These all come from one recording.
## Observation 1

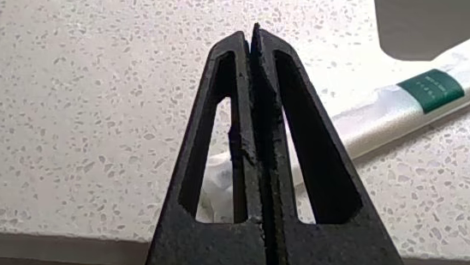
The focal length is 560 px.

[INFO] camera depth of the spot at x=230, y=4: 39.5cm
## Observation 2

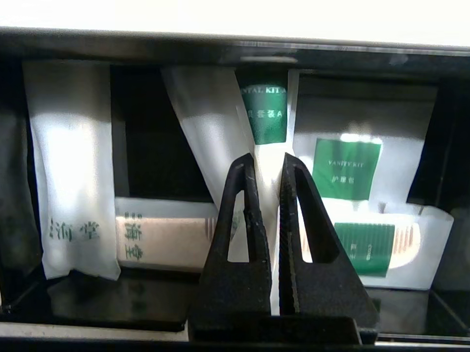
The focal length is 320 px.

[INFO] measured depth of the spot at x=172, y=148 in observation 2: 15.2cm
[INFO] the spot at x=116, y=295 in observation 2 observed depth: 14.8cm
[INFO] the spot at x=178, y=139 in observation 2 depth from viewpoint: 15.1cm
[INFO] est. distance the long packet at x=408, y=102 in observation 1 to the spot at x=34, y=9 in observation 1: 28.0cm
